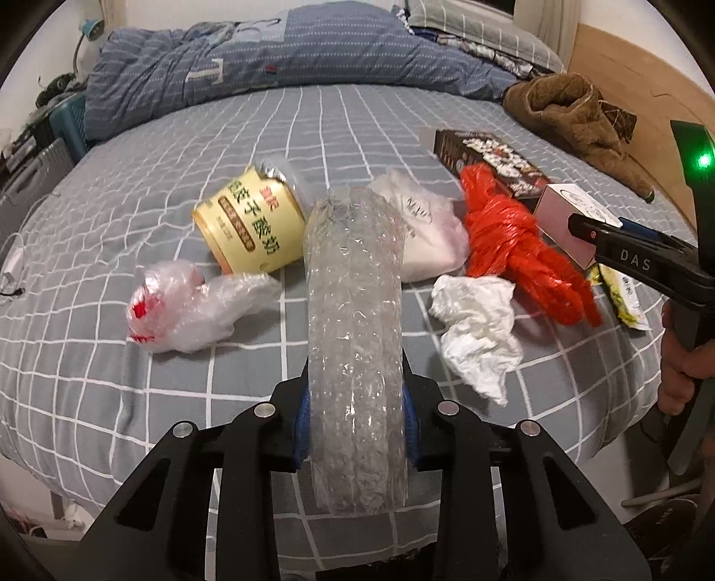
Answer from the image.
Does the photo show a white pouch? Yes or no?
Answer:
yes
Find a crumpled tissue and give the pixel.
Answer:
[478, 331]
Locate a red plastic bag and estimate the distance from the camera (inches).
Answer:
[514, 242], 6.5 in
